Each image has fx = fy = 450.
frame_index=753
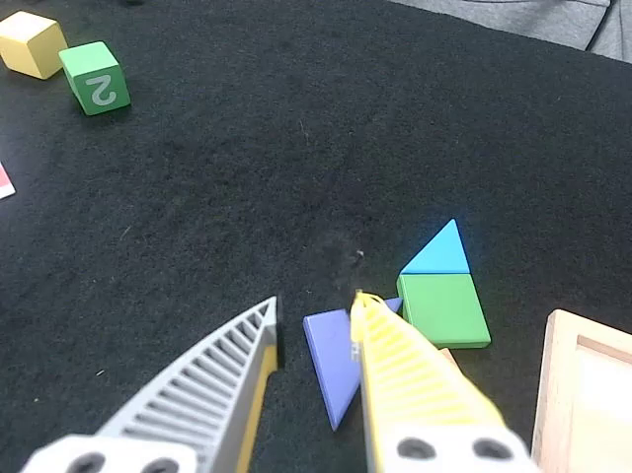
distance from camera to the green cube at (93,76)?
25.5 centimetres
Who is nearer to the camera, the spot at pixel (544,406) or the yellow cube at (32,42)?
the spot at pixel (544,406)
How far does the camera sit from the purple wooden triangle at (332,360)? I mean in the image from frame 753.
18.1 centimetres
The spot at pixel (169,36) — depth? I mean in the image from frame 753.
32.5 centimetres
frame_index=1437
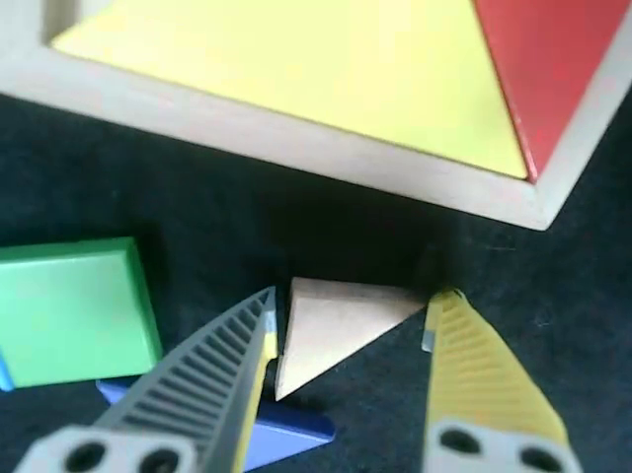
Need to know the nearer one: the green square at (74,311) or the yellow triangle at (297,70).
the yellow triangle
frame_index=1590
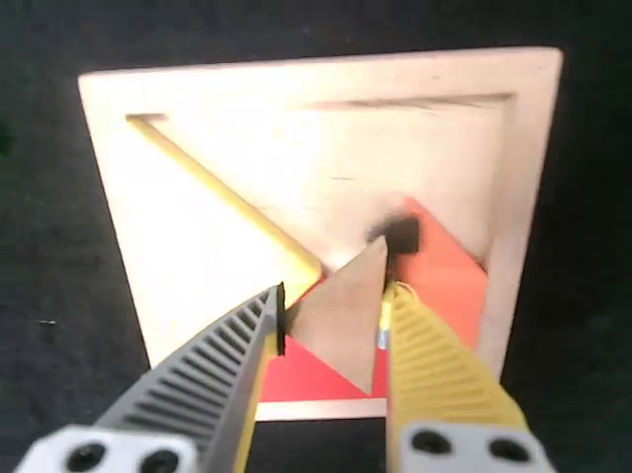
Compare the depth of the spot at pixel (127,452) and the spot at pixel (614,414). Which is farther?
the spot at pixel (614,414)
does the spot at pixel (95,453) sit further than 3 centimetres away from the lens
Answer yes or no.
yes
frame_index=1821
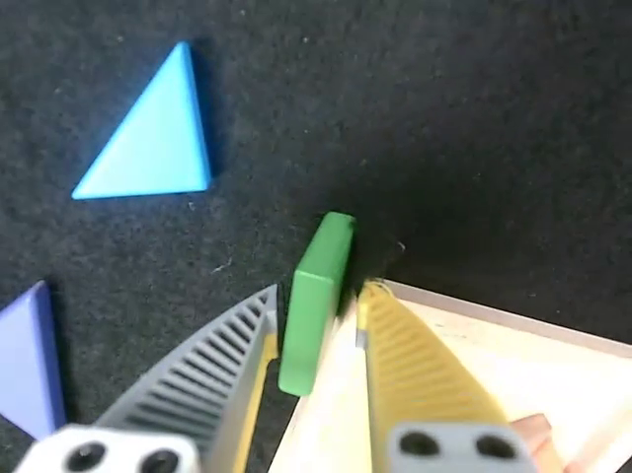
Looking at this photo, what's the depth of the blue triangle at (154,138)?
10.7 centimetres
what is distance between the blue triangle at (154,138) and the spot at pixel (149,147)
0.3 centimetres
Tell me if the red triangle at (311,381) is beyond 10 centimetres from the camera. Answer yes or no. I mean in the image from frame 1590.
yes
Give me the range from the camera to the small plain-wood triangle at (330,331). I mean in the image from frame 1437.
12.7 centimetres
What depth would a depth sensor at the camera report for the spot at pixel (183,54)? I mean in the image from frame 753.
31.2 centimetres
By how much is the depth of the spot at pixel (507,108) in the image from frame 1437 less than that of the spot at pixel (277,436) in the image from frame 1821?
5.5 centimetres
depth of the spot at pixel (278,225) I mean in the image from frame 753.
23.0 centimetres
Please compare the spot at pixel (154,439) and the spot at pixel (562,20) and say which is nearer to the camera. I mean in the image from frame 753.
the spot at pixel (154,439)
